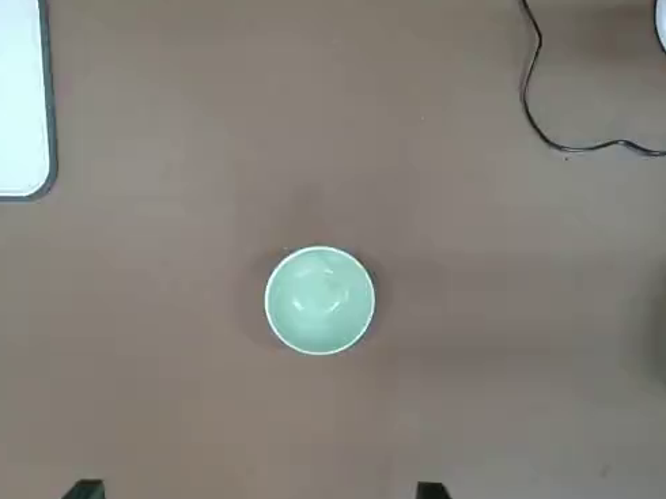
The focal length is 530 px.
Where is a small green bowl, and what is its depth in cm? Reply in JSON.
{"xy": [318, 288], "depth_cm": 61.4}
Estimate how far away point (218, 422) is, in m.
0.661
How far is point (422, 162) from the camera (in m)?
0.601
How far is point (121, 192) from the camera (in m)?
0.607
